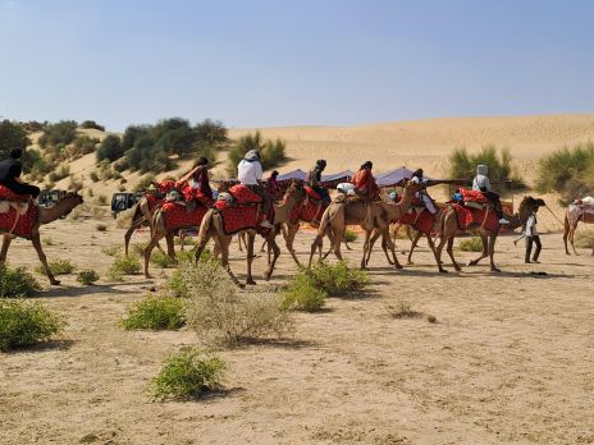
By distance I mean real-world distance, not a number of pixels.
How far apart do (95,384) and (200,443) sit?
2.10 meters

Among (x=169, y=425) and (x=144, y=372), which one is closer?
(x=169, y=425)

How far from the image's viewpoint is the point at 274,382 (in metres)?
7.34

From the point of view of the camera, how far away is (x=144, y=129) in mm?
69818

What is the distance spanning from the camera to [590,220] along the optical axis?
2195 centimetres

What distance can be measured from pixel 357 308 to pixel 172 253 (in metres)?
6.02

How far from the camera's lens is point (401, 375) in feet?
24.9

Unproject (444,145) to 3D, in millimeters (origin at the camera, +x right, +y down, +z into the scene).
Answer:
(13455, -7047, 62690)

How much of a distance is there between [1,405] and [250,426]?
2.34m

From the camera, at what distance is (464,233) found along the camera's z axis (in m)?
17.1

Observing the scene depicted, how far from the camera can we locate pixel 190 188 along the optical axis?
591 inches

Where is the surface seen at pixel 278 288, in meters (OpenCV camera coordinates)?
(-0.33, 1.26, 13.66)

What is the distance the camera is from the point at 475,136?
65747 mm

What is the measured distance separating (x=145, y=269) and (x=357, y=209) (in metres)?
4.72

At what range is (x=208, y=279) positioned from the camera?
9.95 meters

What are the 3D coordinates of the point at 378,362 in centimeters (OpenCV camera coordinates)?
(95, 162, 812)

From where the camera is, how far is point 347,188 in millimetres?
15449

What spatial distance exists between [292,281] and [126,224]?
1979 cm

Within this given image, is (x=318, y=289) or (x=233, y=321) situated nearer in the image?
(x=233, y=321)

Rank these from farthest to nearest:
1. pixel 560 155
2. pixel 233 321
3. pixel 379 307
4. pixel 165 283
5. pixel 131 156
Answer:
pixel 131 156, pixel 560 155, pixel 165 283, pixel 379 307, pixel 233 321

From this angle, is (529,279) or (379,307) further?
(529,279)

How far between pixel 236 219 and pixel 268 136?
64552 mm

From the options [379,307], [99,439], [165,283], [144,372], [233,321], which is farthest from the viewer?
[165,283]
